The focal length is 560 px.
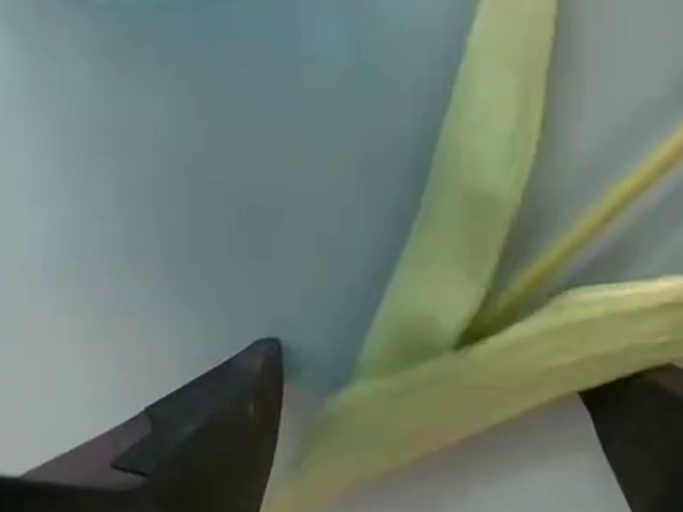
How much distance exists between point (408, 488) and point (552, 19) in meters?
0.09

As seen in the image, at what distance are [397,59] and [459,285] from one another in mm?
37

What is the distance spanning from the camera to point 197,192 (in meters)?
0.10

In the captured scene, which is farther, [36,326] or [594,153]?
[36,326]

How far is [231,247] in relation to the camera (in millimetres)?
98

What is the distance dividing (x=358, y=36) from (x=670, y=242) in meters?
0.06

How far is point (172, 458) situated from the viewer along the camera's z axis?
0.06 meters

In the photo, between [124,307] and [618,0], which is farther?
[124,307]

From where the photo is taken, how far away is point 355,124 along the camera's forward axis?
89 millimetres

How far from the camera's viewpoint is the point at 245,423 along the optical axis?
0.08 meters

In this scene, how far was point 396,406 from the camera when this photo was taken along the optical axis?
0.318 ft

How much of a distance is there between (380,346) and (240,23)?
0.186ft

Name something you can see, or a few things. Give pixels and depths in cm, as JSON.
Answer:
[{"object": "yellow tulip", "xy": [555, 329], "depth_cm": 8.6}]

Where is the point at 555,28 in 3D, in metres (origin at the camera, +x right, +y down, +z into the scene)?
(0.032, -0.034, 0.081)

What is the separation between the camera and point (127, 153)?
9.5 centimetres

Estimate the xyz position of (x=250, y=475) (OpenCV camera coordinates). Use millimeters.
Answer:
(-14, 34, 86)

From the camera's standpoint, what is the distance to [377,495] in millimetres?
111
